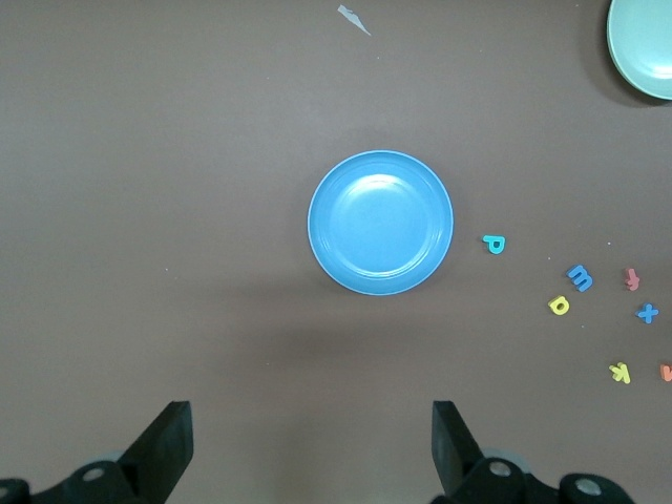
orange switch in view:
No.
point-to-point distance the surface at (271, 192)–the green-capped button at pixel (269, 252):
Not in the image.
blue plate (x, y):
(380, 223)
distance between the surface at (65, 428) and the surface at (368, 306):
50.5 cm.
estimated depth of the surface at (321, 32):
53.3 cm.
